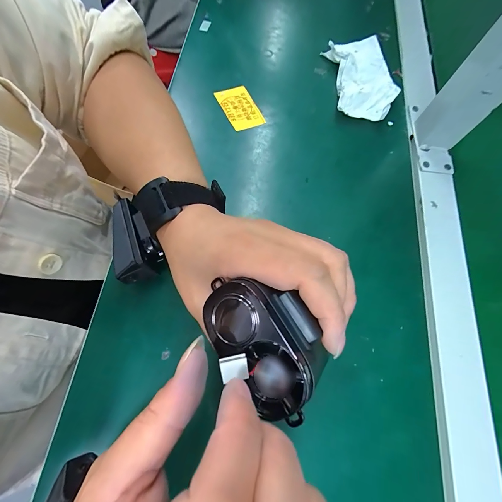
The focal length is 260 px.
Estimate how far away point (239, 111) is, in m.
0.307
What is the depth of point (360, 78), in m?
0.309
